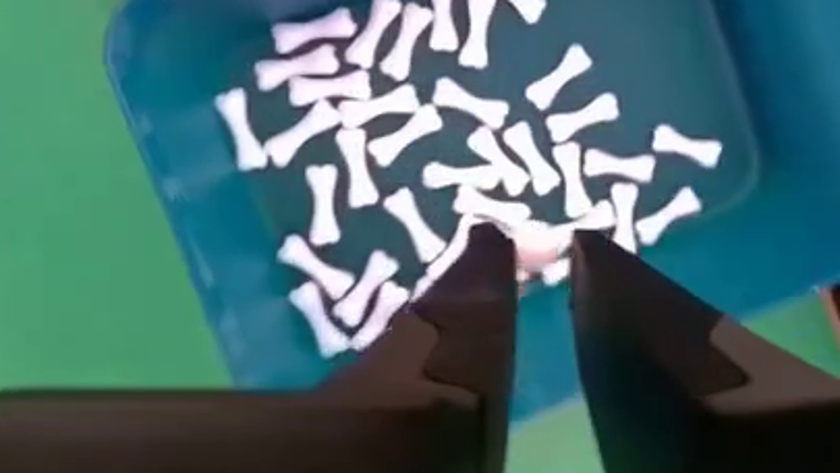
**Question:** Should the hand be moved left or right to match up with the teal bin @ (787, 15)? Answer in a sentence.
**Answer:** Relative to the gripper, the teal bin @ (787, 15) is on the right.

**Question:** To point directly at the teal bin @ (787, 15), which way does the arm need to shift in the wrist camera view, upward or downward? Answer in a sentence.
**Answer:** From the wrist cam's viewpoint, getting the tool on the teal bin @ (787, 15) means going up.

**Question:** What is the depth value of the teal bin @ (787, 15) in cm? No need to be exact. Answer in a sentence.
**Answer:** The teal bin @ (787, 15) has a depth from the camera of 21 cm.

